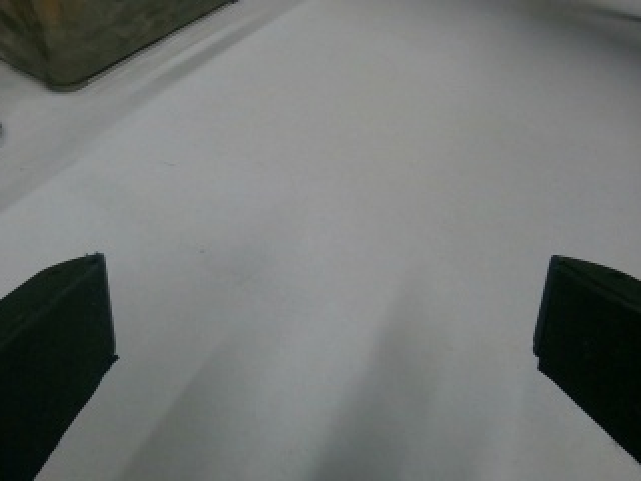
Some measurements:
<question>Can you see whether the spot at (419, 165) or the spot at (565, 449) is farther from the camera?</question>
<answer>The spot at (419, 165)</answer>
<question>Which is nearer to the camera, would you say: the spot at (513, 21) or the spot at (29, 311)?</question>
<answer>The spot at (29, 311)</answer>
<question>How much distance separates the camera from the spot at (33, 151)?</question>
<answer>163 millimeters</answer>
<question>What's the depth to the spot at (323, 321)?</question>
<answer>145 millimeters</answer>
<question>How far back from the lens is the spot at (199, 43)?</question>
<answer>237 millimeters</answer>
